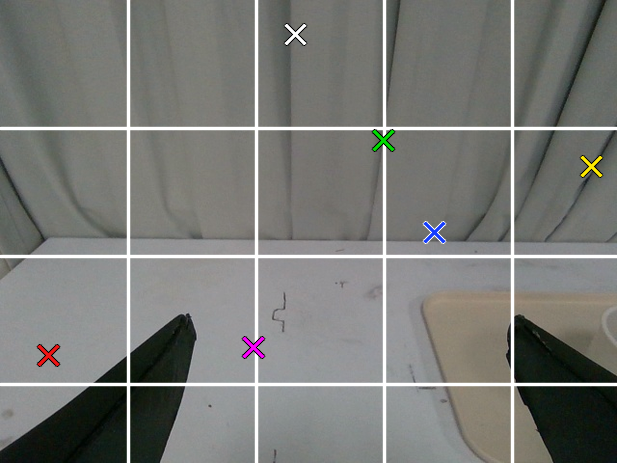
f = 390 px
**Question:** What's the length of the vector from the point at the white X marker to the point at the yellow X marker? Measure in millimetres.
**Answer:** Approx. 445 mm

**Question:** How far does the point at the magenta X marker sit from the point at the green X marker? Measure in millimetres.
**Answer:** Approx. 307 mm

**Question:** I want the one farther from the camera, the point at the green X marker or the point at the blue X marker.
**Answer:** The point at the blue X marker

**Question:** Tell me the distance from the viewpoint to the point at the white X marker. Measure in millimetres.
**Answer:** Approx. 432 mm

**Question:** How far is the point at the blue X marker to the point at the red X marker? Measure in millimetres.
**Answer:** Approx. 539 mm

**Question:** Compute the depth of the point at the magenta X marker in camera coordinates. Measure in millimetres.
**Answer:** Approx. 429 mm

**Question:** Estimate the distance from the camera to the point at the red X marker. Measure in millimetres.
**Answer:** Approx. 420 mm

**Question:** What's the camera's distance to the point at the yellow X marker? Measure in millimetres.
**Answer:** Approx. 536 mm

